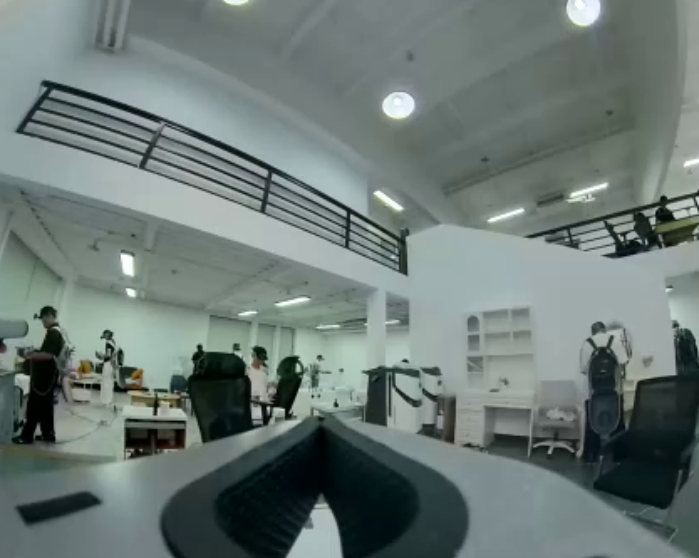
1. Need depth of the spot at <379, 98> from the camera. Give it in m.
4.638 m
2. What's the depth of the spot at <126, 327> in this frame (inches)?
200.5 in
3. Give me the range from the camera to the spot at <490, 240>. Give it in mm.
3925 mm
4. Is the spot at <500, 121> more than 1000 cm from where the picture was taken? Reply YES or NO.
NO
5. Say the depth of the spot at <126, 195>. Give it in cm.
183.3 cm
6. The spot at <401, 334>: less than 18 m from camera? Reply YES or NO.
YES
